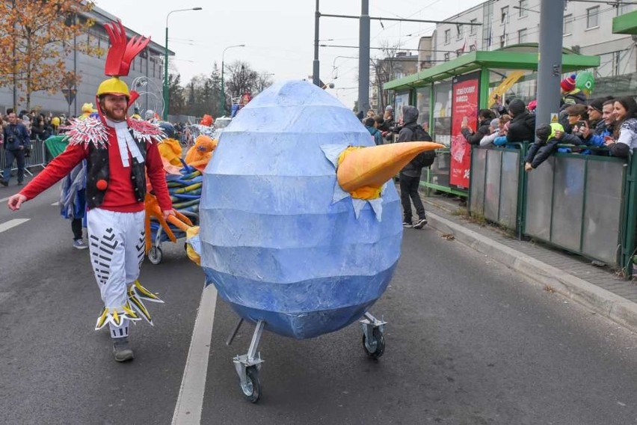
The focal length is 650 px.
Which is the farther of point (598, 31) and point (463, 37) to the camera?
point (463, 37)

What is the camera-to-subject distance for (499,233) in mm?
9000

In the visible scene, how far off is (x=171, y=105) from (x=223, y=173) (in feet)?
238

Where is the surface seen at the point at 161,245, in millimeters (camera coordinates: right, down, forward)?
(-2073, 440, 8594)

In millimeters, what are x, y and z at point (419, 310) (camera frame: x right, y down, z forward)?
(897, 864, 5750)

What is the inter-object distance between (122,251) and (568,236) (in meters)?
5.02

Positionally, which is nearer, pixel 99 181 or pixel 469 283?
pixel 99 181

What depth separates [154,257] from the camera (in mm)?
7621

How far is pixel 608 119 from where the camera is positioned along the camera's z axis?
6.78m

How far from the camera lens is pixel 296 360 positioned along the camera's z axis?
4.44m

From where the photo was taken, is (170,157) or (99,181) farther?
(170,157)

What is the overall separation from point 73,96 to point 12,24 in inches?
131

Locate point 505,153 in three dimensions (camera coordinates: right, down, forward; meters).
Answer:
(2.60, -0.82, 9.00)

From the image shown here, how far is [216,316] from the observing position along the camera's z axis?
5477 millimetres

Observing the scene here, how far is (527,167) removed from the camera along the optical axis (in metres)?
7.62

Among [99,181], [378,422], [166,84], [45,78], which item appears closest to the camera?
[378,422]

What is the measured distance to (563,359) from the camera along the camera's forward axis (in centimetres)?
453

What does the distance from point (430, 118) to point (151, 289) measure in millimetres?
8977

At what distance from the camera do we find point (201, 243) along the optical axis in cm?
391

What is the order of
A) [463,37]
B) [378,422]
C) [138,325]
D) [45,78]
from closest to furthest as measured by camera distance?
[378,422] < [138,325] < [45,78] < [463,37]

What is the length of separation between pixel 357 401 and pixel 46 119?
1004 inches

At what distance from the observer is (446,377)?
4195 millimetres

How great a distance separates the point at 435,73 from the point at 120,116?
361 inches
